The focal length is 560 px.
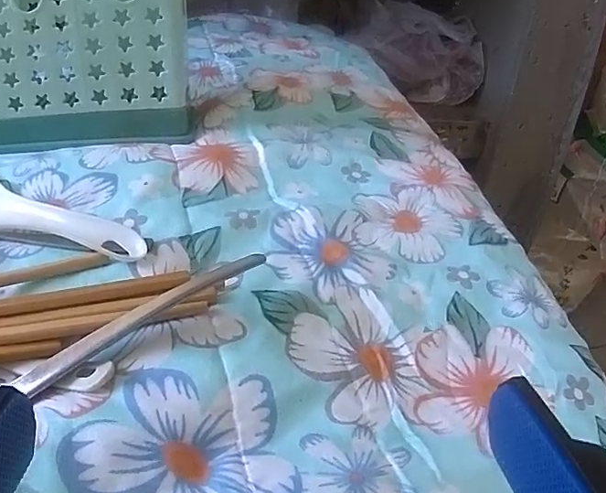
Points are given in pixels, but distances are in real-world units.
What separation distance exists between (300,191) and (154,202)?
0.273 feet

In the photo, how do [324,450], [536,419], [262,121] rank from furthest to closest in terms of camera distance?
[262,121], [324,450], [536,419]

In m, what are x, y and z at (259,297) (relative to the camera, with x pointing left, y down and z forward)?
(0.019, 0.022, 0.245)

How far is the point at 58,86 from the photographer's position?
0.313 m

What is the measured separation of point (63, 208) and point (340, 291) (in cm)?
14.9

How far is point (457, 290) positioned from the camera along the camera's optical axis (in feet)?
0.897

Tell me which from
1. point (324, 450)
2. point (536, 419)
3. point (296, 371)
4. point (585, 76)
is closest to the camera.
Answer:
point (536, 419)

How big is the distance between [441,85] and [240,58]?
38.5cm

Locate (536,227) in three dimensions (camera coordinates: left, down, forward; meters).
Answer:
(-0.378, -0.029, 0.854)

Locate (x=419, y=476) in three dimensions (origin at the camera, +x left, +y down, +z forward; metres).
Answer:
(-0.043, 0.083, 0.189)

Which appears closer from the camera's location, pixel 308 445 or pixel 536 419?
pixel 536 419

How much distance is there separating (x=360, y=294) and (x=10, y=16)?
255 millimetres

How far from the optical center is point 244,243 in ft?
0.897

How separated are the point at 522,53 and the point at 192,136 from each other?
1.625 feet

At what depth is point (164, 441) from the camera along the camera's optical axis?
0.182 m

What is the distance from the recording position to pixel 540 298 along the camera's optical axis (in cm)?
28.1

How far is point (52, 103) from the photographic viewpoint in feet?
1.047

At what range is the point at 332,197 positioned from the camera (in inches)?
12.72

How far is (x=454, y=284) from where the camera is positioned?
0.277 meters

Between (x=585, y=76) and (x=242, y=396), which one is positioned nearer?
(x=242, y=396)

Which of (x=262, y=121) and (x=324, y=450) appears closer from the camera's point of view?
(x=324, y=450)

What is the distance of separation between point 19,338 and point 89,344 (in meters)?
0.030

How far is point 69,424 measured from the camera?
7.02 inches
